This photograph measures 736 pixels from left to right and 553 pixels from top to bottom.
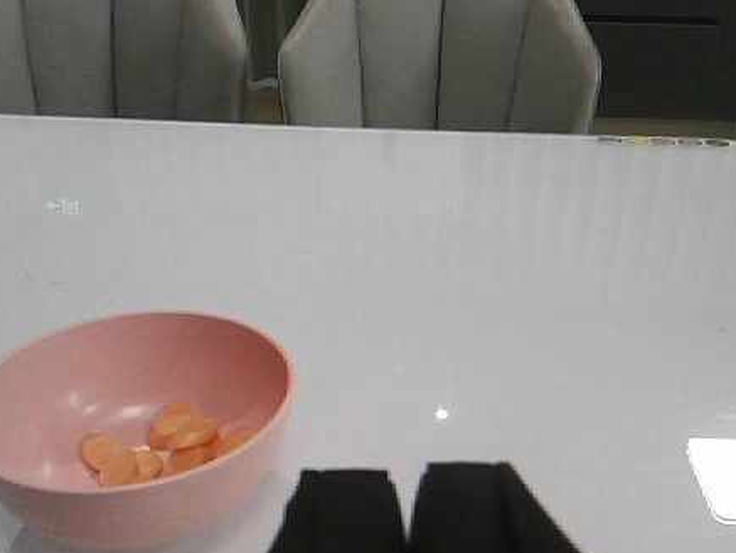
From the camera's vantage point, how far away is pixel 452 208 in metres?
0.702

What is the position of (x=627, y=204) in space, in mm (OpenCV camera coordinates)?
(223, -61, 711)

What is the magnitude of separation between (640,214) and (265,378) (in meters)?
0.418

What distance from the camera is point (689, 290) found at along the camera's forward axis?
0.571 meters

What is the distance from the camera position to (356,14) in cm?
127.8

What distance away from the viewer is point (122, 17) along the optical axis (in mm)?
1360

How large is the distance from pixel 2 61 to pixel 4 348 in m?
0.973

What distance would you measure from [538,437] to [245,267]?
26.2 cm

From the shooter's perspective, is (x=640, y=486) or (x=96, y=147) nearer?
(x=640, y=486)

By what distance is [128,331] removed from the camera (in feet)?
1.352

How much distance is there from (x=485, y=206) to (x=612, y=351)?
9.46 inches

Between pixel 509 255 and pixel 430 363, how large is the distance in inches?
6.56

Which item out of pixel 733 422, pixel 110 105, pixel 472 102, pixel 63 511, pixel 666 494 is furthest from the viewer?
pixel 110 105

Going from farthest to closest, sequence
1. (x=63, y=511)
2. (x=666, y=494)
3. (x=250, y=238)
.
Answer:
(x=250, y=238) > (x=666, y=494) > (x=63, y=511)

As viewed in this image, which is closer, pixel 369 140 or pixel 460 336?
pixel 460 336

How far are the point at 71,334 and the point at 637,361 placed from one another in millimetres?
313

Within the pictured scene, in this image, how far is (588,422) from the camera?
1.416 feet

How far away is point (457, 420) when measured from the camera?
0.430 m

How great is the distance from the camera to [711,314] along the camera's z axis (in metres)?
0.539

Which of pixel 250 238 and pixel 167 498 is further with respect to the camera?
pixel 250 238

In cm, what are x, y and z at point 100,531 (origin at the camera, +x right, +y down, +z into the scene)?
(-10.0, 9.6, 31.3)

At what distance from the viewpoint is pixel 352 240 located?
0.638 meters

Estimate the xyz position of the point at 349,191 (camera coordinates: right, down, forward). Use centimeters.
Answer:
(-1.6, -7.5, 73.2)
